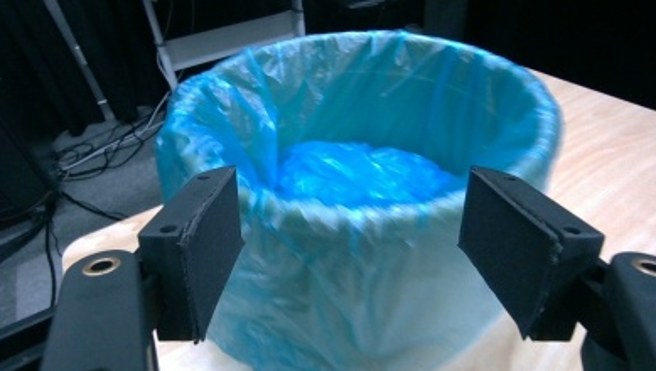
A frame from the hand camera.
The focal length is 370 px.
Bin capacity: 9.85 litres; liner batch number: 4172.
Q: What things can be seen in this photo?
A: A bin with a blue plastic liner, a light wooden surface, black gripper fingers, cables on a grey floor and a pale metal frame.
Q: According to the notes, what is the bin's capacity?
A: 9.85 litres
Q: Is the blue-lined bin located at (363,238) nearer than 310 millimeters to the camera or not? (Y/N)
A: Y.
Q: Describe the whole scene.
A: A round bin with a translucent blue plastic liner stands on a light wooden surface, seen between two black gripper fingers. Behind it is a dark area with a grey floor, tangled cables and a pale metal frame.
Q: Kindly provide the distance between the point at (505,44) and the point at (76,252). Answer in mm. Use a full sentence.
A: As the crow flies, the point at (505,44) to the point at (76,252) is 1452 millimeters.
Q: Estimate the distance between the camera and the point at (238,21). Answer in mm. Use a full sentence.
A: The point at (238,21) sits 2029 millimeters from the camera.
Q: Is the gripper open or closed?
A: It is open.
